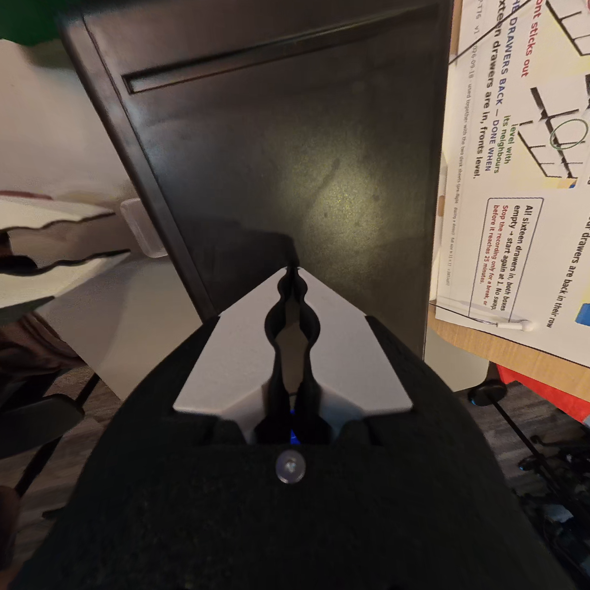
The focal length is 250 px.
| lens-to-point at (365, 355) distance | 7.9 cm |
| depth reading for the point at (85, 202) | 30.7 cm |
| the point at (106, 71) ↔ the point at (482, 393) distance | 217.6 cm |
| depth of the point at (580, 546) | 215.3 cm |
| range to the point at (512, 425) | 150.2 cm |
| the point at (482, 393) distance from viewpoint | 165.2 cm |
